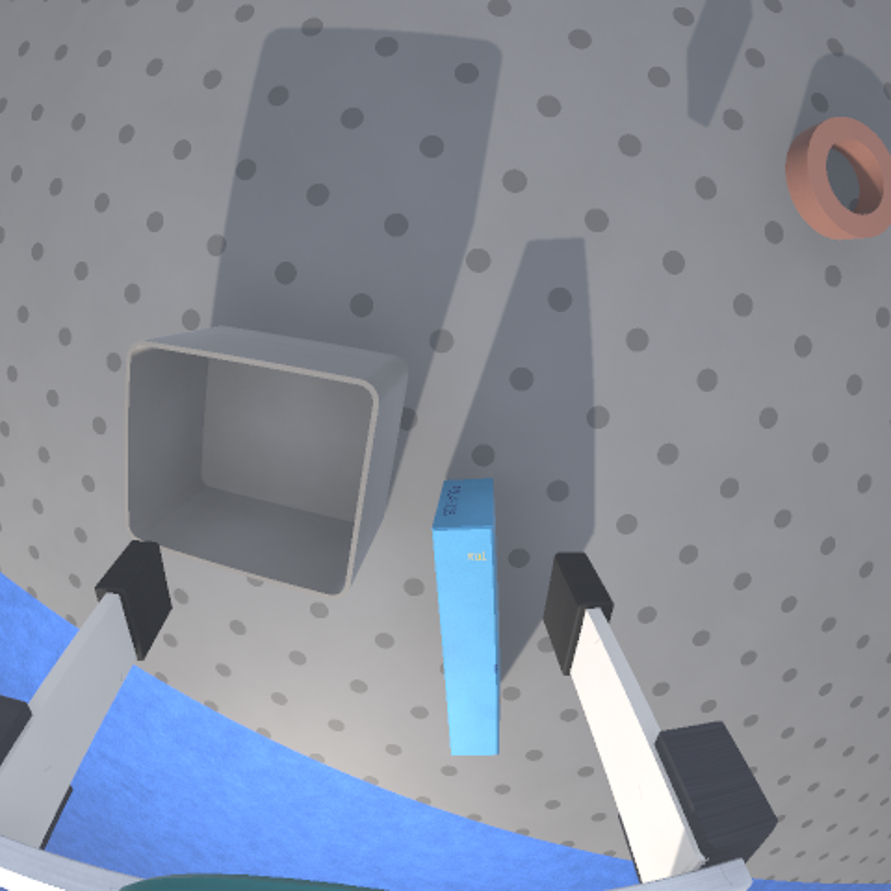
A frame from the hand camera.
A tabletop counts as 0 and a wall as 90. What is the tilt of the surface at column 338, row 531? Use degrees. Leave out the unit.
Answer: 90
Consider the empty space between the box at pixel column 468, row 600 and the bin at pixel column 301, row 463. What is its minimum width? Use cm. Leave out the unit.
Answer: 2.2
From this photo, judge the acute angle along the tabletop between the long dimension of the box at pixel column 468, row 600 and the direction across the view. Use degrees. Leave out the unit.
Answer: 85
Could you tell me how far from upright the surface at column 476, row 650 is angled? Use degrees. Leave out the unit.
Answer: 90
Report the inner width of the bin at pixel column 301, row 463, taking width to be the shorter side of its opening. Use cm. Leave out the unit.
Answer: 7.3
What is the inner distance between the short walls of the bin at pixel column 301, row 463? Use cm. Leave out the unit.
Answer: 8.6
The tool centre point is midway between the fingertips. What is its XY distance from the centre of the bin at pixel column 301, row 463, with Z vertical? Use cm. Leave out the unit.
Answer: 5.2
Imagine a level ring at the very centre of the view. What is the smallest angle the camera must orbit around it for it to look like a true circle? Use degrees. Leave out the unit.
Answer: 16
